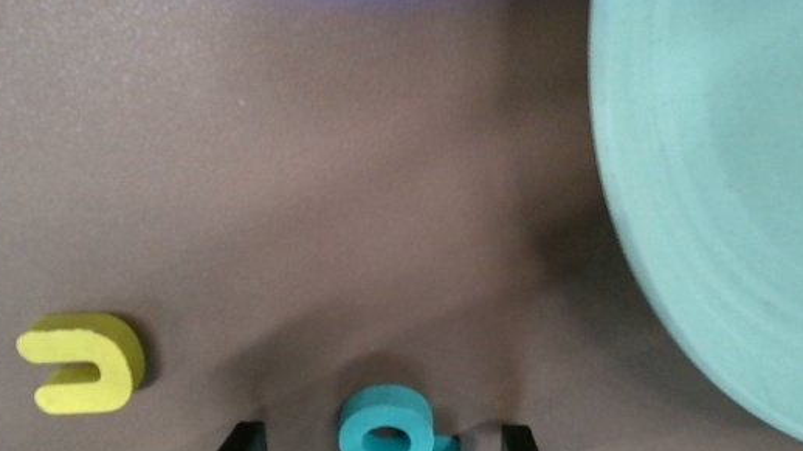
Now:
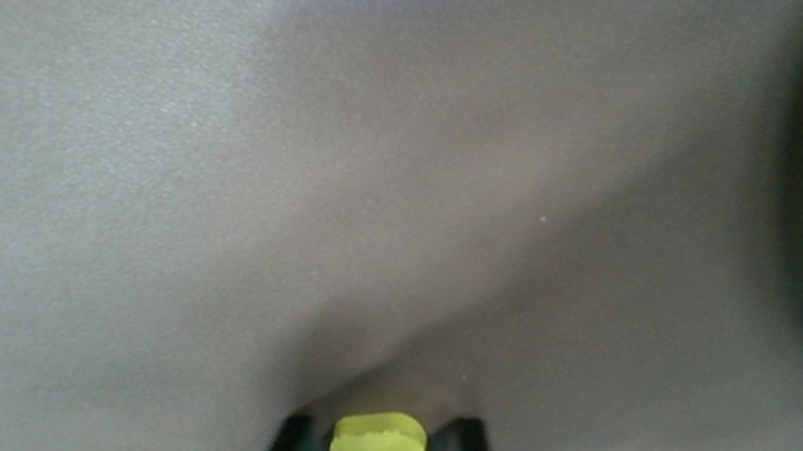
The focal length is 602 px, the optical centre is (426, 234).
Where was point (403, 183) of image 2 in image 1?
[81, 48]
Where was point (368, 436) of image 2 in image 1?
[59, 333]
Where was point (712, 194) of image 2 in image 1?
[428, 86]
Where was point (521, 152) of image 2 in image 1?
[212, 21]
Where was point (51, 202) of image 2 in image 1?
out of view
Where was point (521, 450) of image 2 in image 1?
[244, 361]
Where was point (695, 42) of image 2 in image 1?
out of view
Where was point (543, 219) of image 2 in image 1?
[243, 102]
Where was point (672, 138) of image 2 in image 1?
[380, 17]
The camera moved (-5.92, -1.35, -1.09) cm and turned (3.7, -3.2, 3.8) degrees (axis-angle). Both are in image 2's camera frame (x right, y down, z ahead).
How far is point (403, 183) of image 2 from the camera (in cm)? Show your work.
Match in image 1: (81, 48)
Lens distortion: small
Corrected for the turn = (81, 48) rotated by (-3.7, 3.2, -3.8) degrees = (120, 116)
Parallax in x = 120 − 403 = -283 px
Pixels from centre = 120 − 426 = -306 px
Depth = (focal length × move right − pixels from centre × move ahead) / parallax = (602 × (-5.92) − (-306) × (-1.09)) / (-283) = (-3563.84 − 333.54) / (-283) = -3897.38 / (-283) = 13.8 cm
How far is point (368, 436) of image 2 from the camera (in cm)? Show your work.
Match in image 1: (59, 333)
Lens distortion: small
Corrected for the turn = (59, 333) rotated by (-3.7, 3.2, -3.8) degrees = (107, 392)
Parallax in x = 107 − 368 = -261 px
Pixels from centre = 107 − 426 = -319 px
Depth = (focal length × move right − pixels from centre × move ahead) / parallax = (602 × (-5.92) − (-319) × (-1.09)) / (-261) = (-3563.84 − 347.71) / (-261) = -3911.55 / (-261) = 15.0 cm
